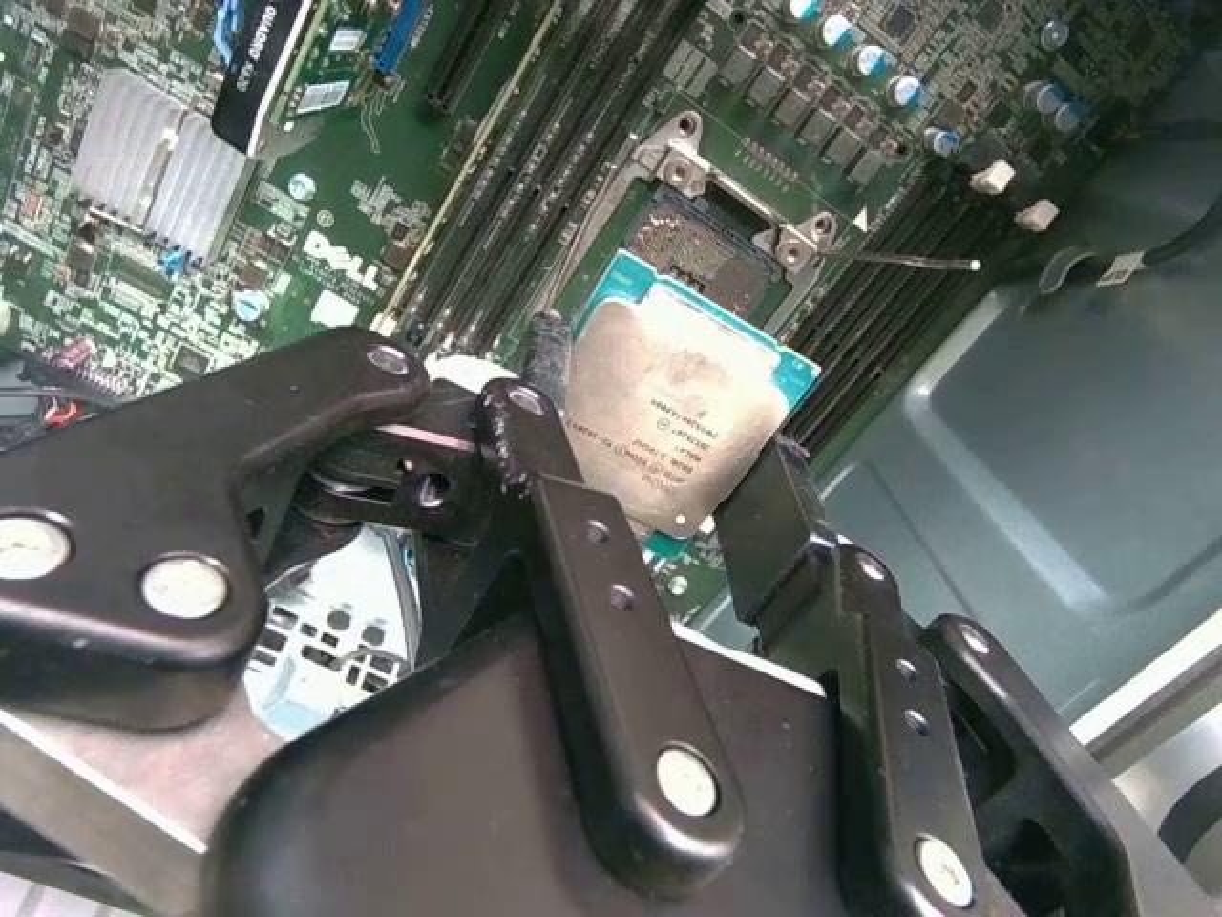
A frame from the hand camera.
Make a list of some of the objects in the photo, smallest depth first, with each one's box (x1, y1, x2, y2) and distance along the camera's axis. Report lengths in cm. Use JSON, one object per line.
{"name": "metal CPU socket", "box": [565, 252, 817, 539], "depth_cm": 13.8}
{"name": "black cable", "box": [1144, 195, 1222, 267], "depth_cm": 19.8}
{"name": "black memory slot", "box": [424, 0, 514, 115], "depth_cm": 21.9}
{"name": "silver heat sink", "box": [73, 69, 250, 262], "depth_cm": 22.9}
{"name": "green computer motherboard", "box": [0, 0, 1191, 453], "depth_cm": 23.3}
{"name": "black memory slot", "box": [409, 4, 617, 336], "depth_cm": 23.9}

